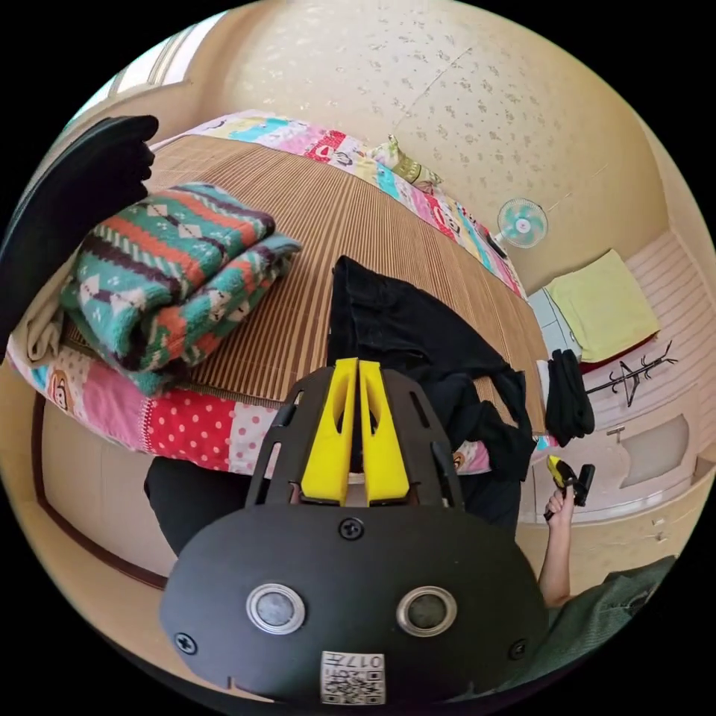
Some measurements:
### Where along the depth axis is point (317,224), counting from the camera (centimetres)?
The camera is 49.5 cm from point (317,224).

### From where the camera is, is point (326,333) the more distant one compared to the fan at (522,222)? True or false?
false

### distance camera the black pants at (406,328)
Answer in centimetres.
It's about 49.5 cm away.

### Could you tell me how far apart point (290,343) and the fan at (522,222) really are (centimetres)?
Estimated: 208.9 cm.

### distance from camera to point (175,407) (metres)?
It's about 0.225 m away.

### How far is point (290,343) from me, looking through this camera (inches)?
Close to 13.6 in.

